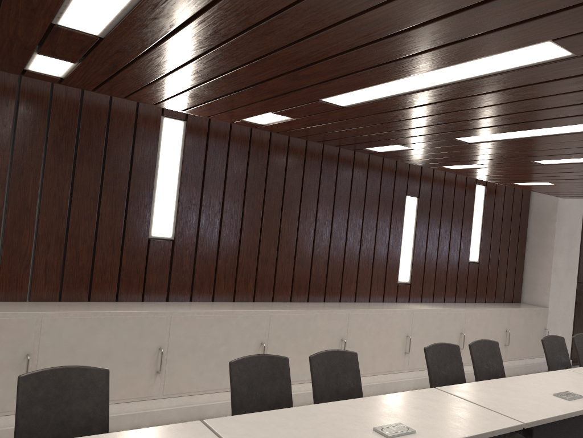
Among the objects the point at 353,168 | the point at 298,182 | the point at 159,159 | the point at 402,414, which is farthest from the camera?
the point at 353,168

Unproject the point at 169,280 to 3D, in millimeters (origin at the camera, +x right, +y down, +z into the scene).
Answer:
(-1077, 545, 4473)

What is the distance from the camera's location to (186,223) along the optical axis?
14.8ft

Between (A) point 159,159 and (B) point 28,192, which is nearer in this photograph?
(B) point 28,192

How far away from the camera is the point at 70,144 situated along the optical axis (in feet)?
13.0

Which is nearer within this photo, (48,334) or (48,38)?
(48,38)

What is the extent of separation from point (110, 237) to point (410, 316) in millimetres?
3285

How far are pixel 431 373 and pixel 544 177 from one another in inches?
118

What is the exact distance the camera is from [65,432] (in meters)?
2.17

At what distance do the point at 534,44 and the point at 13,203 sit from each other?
3542 mm

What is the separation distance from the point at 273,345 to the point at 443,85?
285 cm

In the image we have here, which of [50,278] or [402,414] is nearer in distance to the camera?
[402,414]

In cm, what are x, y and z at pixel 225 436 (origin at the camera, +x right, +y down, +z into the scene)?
(-27, 88, 205)

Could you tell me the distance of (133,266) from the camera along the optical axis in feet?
14.0

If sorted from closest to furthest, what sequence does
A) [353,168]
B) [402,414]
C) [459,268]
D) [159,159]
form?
[402,414] < [159,159] < [353,168] < [459,268]

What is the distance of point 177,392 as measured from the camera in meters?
4.10

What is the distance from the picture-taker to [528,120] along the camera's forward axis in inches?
124

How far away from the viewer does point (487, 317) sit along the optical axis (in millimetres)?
6391

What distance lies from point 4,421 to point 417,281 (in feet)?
14.9

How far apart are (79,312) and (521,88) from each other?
3201 mm

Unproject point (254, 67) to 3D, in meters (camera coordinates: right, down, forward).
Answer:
(-0.20, -0.79, 2.65)

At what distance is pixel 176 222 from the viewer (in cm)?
448

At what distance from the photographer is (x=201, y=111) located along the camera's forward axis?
3.84 metres
